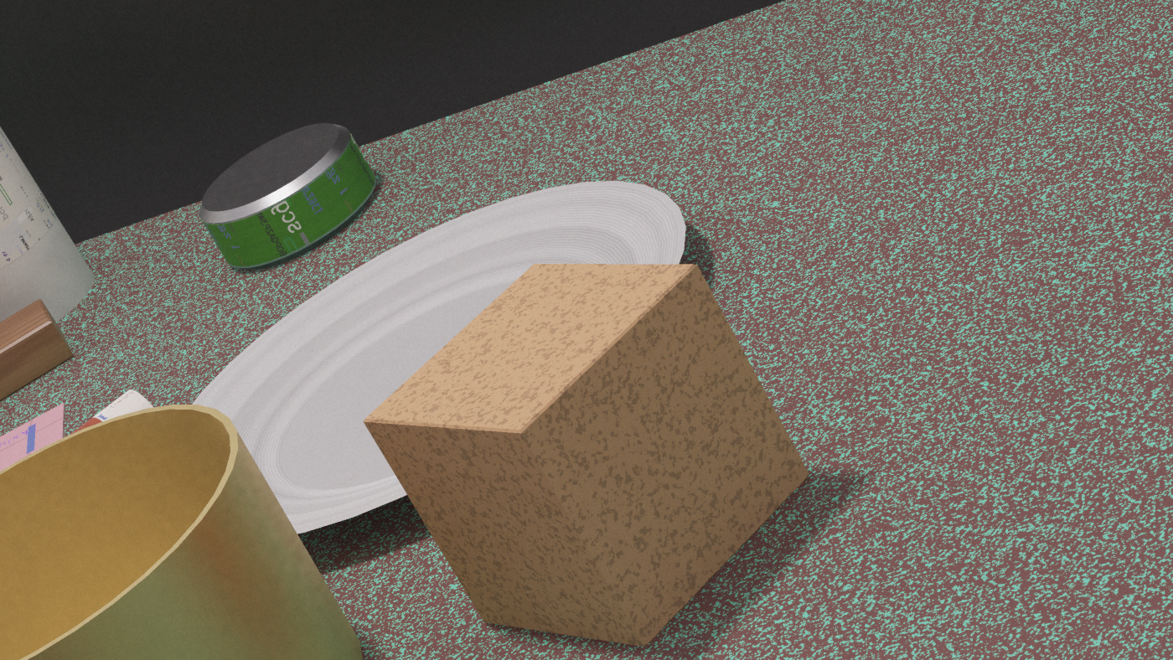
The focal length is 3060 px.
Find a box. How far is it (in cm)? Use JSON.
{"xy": [590, 449], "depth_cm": 99.3}
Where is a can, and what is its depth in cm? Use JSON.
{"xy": [287, 196], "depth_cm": 146.8}
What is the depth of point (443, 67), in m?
1.656
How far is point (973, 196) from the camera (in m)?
1.184
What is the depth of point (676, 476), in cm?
101.7
